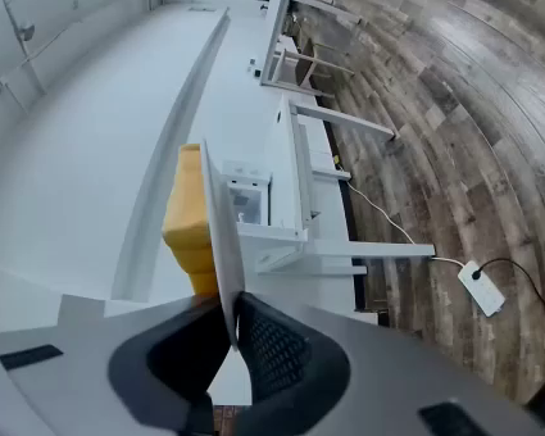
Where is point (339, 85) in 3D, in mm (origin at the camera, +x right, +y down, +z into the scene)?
(713, -1301, 1667)

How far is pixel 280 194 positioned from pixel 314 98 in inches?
69.45

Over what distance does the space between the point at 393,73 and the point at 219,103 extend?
1.428 meters

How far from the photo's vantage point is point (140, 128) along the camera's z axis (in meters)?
1.064

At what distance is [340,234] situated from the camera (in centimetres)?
136.4

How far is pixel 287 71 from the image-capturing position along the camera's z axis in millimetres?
1942

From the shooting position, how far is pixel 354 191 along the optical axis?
1.458 metres

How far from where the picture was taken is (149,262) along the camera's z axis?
3.162 feet

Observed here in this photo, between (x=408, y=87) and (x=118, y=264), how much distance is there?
1.927 meters

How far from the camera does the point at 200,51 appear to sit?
161.2 cm

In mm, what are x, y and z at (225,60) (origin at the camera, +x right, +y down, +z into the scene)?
(-524, -1908, 1859)

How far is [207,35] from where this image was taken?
1816 millimetres

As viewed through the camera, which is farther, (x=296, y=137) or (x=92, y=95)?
(x=92, y=95)

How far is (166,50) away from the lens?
149.3 cm

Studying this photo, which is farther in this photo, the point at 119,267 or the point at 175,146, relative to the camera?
the point at 175,146

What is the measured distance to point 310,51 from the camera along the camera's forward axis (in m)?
1.448

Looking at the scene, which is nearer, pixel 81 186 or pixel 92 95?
pixel 81 186

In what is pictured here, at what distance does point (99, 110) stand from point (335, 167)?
202.8 centimetres

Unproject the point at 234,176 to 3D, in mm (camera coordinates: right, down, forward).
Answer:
(-180, -197, 888)

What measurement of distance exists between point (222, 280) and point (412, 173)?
4.057 ft

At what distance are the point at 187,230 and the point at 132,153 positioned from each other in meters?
1.299

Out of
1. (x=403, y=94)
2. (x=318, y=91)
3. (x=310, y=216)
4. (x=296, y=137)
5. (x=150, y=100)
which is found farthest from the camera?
(x=318, y=91)

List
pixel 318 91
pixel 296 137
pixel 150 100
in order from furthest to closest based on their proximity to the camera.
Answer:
pixel 318 91, pixel 150 100, pixel 296 137
